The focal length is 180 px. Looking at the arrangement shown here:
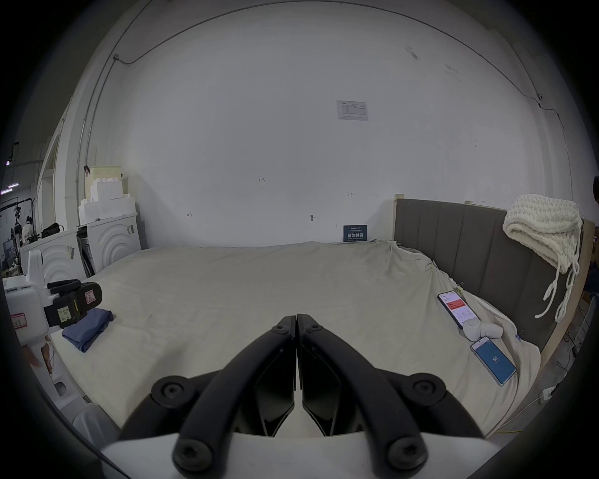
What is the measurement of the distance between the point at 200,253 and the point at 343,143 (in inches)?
48.43

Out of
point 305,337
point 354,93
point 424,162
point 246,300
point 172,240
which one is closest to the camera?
point 305,337

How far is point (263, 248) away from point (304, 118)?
95.4 centimetres

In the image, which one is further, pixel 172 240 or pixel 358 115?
pixel 172 240

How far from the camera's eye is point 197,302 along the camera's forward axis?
52.0cm

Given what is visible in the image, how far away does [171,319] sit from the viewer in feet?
1.363

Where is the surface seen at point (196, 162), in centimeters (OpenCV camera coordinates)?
(-81.8, -61.3, 116.6)

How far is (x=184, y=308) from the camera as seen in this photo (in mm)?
480

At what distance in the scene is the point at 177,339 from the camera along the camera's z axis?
0.348 meters

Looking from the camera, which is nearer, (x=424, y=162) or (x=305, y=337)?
(x=305, y=337)

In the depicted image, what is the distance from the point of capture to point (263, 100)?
1.034 m

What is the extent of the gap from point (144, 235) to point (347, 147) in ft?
6.497

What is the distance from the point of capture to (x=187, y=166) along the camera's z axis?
3.852 feet

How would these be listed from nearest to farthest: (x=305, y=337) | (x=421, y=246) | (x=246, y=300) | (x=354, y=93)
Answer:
(x=305, y=337) → (x=246, y=300) → (x=421, y=246) → (x=354, y=93)

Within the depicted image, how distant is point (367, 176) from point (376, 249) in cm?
53.1

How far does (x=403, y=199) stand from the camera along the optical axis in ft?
3.197

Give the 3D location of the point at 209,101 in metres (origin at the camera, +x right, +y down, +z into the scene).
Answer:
(-0.734, -1.129, 1.031)

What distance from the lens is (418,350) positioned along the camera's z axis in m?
0.292

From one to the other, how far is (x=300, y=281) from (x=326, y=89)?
4.347ft

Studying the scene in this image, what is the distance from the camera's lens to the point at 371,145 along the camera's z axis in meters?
1.086

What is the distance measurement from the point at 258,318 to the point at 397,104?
163.4 centimetres

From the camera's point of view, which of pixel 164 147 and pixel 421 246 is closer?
pixel 421 246

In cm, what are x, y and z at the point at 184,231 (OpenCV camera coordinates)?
(-97.5, -6.9, 130.3)
